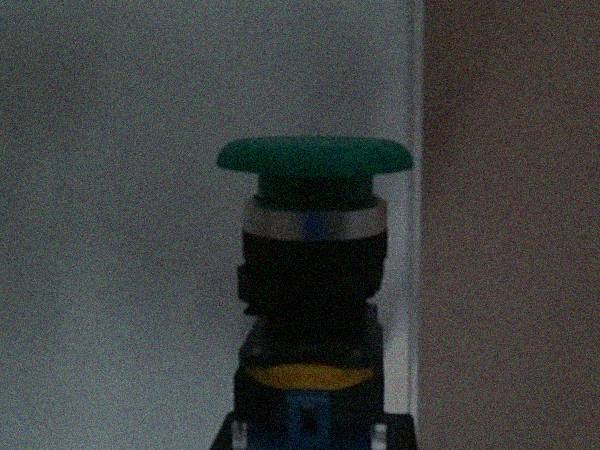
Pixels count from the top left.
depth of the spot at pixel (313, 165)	5 inches
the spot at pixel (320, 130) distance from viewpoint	8 inches
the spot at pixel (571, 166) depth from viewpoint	11 inches
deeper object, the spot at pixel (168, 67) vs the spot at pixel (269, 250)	the spot at pixel (168, 67)
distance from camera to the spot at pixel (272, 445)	5 inches
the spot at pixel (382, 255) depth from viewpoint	5 inches
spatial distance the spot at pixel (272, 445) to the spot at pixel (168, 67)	5 inches
